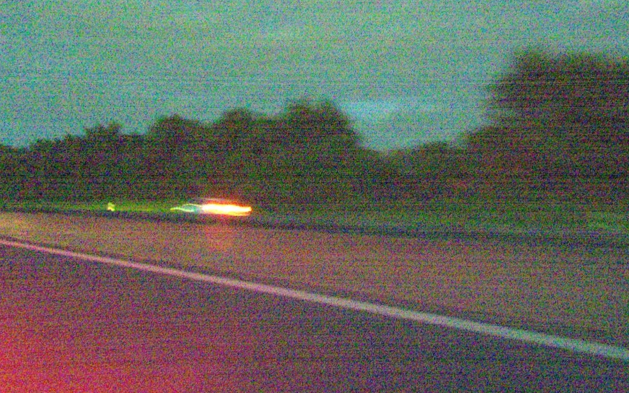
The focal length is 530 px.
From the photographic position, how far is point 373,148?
40266 mm

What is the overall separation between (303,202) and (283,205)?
2161 mm

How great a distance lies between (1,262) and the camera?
12.0 m

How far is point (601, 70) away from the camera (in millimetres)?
27451

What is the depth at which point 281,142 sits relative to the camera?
44435 millimetres

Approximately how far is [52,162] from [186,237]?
254ft

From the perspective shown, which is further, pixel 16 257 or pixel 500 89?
pixel 500 89

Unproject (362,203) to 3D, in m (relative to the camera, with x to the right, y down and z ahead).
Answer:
(3.55, 0.53, 38.57)

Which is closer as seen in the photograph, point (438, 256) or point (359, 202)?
point (438, 256)

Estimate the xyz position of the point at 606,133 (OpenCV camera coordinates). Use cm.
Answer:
(1573, -329, 2744)

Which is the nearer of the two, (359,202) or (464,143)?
(464,143)

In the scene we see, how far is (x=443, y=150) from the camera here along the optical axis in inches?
1397

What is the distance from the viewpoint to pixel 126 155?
6764cm

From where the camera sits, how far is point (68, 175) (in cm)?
7930

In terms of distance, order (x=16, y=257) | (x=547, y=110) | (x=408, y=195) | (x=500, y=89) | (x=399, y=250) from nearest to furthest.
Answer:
(x=399, y=250)
(x=16, y=257)
(x=547, y=110)
(x=500, y=89)
(x=408, y=195)

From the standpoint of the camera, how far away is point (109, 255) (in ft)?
41.4

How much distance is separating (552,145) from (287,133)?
68.6ft

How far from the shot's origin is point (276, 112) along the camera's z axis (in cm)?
4528

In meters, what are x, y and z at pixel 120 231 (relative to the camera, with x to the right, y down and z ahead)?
(-4.53, 0.80, 12.94)

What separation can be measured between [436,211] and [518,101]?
28.1 ft

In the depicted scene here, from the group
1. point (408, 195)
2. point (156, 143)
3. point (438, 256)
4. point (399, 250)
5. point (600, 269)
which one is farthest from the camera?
point (156, 143)

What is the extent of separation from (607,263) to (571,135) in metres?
26.0

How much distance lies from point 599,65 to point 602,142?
430cm
